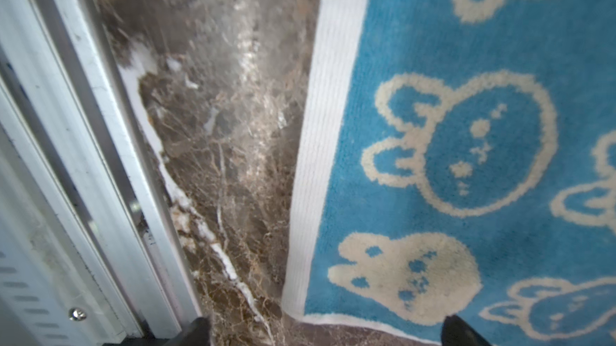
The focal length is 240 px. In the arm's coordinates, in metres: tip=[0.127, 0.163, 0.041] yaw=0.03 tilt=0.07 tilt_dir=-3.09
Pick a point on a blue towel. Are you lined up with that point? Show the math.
Blue towel: pixel (477, 196)
Where the gripper would land: (326, 278)
Gap right in the image ~ 0.061 m
Gap up in the image ~ 0.044 m
Image right, in the arm's axes = (cos(yaw), sin(yaw)) = (cos(0.03), sin(0.03)) = (1.000, 0.030)
Image up, in the arm's axes = (-sin(yaw), cos(yaw)) = (-0.030, 1.000)
Move = gap right * image right + gap up * image up = 0.061 * (1.000, 0.030) + 0.044 * (-0.030, 1.000) = (0.060, 0.046) m
Goal = tip + move = (0.127, 0.163) + (0.060, 0.046) = (0.187, 0.209) m
Distance to move = sqrt(0.060**2 + 0.046**2) = 0.076 m
Lined up (within 0.02 m)? 0.076 >= 0.02, so no
